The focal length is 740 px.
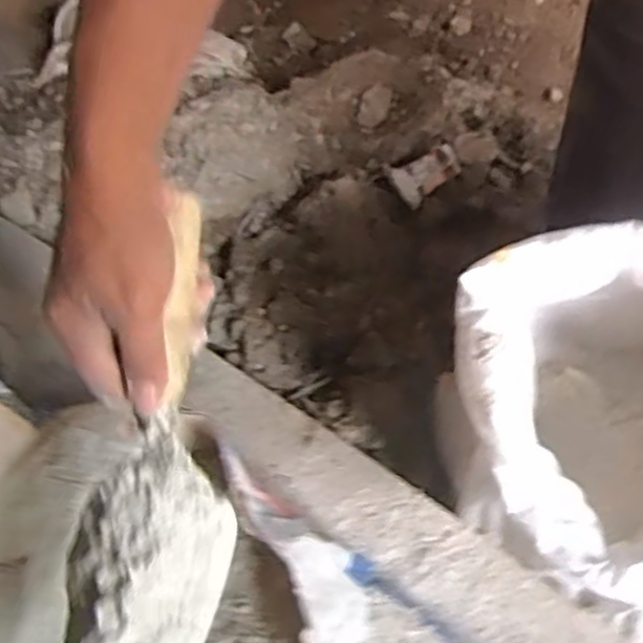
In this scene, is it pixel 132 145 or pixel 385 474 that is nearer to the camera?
pixel 132 145

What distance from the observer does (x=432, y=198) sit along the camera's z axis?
3.100 ft

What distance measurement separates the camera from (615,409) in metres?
0.65

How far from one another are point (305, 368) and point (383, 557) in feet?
0.82

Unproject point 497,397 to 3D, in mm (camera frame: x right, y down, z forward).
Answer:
(120, 51, 493)

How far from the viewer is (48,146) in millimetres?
1011

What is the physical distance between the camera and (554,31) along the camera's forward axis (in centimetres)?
111.0

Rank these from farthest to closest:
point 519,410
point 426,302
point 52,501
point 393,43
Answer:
point 393,43 > point 426,302 > point 52,501 > point 519,410

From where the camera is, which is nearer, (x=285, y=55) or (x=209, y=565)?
(x=209, y=565)

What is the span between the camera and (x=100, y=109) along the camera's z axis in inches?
14.57

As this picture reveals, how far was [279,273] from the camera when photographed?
87.0 centimetres

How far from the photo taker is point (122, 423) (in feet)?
1.78

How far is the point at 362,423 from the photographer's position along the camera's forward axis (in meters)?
0.79

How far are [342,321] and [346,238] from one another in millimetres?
102

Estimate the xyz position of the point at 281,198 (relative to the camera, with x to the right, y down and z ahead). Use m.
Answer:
(-0.049, -0.156, 0.972)

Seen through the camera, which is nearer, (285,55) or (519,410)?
(519,410)

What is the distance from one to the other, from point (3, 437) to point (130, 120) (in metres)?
0.24

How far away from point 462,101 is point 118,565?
78.4cm

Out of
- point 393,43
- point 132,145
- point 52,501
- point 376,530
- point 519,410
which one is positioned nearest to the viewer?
point 132,145

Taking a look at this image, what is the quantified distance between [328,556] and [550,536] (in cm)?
15.7

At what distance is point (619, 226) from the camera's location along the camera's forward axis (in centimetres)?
52.6

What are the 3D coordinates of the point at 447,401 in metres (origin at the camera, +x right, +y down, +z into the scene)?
(0.141, 0.089, 0.813)

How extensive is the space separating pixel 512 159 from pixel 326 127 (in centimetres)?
25.3
